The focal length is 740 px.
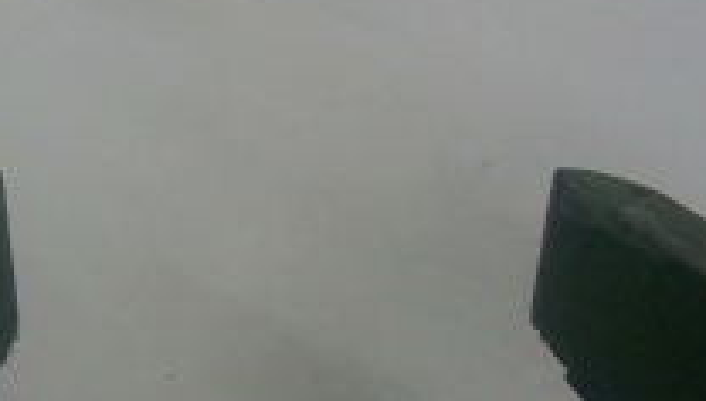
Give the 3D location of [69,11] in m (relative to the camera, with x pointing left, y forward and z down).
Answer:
(0.071, 0.177, -0.047)

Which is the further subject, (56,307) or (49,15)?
(49,15)

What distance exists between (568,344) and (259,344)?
63 mm

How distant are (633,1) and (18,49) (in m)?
0.155

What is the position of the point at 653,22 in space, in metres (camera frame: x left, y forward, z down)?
(-0.074, 0.201, -0.044)

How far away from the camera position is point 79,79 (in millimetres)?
167

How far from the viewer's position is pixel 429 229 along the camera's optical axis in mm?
160

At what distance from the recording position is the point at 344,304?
148 millimetres

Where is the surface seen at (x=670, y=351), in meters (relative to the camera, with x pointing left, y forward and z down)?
(-0.032, 0.083, 0.016)

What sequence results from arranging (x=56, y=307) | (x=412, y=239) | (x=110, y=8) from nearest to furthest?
(x=56, y=307)
(x=412, y=239)
(x=110, y=8)

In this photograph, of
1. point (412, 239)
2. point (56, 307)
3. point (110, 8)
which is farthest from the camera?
point (110, 8)

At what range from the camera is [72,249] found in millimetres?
145

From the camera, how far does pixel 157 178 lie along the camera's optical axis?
157mm

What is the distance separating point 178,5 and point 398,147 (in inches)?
2.64

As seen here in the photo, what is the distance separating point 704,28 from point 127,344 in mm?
161

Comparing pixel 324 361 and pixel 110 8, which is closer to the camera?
pixel 324 361

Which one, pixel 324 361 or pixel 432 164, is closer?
pixel 324 361

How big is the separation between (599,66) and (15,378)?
0.150m

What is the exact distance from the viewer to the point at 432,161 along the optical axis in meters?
0.169

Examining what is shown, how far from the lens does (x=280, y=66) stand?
0.582ft

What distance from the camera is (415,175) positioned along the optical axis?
0.167 meters

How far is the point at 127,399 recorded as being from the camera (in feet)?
0.431

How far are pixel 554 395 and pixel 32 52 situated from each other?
0.451ft
